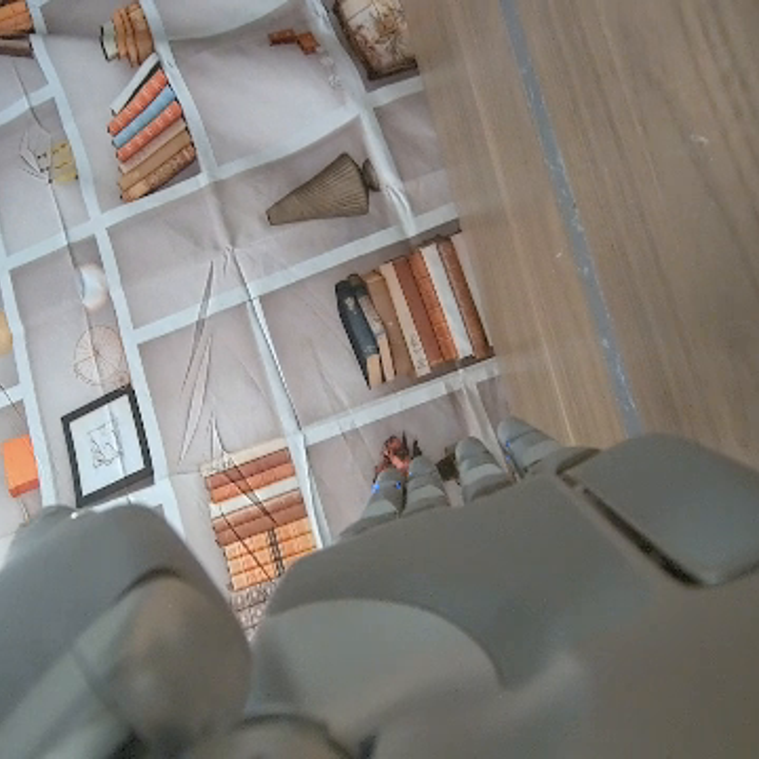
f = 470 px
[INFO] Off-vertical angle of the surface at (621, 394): 90°
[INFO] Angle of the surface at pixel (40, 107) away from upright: 4°
